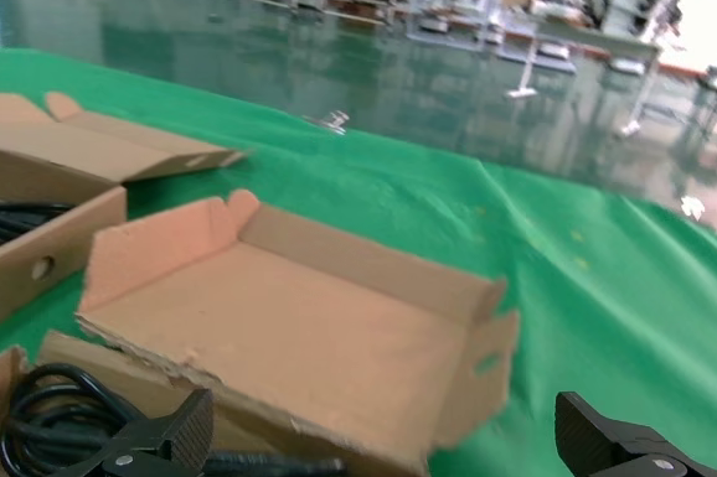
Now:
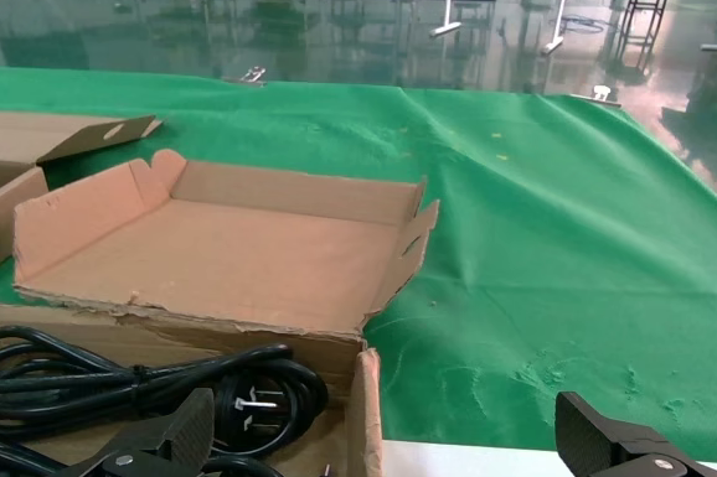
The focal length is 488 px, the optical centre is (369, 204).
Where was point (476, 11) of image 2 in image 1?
[553, 81]
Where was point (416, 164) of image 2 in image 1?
[490, 252]
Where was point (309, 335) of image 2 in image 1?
[369, 455]
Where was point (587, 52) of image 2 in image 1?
[662, 143]
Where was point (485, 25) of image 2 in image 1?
[559, 96]
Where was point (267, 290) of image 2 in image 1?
[326, 378]
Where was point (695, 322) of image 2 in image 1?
out of view
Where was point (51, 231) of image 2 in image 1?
[123, 263]
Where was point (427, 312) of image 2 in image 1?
[488, 438]
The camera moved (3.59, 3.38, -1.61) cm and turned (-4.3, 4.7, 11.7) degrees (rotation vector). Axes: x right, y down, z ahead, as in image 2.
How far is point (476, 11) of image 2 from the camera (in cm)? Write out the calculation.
Match in image 1: (553, 81)
Lens distortion: small
With the camera's turn undone = (553, 81) rotated by (4.3, -4.7, -11.7) degrees = (481, 14)
Disparity in x = 481 - 476 = 5 px, too small to triangulate
Estimated depth ≈ 391.7 cm
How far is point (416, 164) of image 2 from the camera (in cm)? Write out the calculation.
Match in image 1: (490, 252)
Lens distortion: small
With the camera's turn undone = (490, 252) rotated by (4.3, -4.7, -11.7) degrees = (452, 194)
Disparity in x = 452 - 416 = 36 px
Pixels from centre = 452 - 369 = 83 px
Depth = (focal length * move right - pixels from centre * move ahead) / disparity = (488 * 3.59 - 83 * (-1.61)) / 36 = (1751.92 - (-133.63)) / 36 = 1885.55 / 36 = 52.4 cm
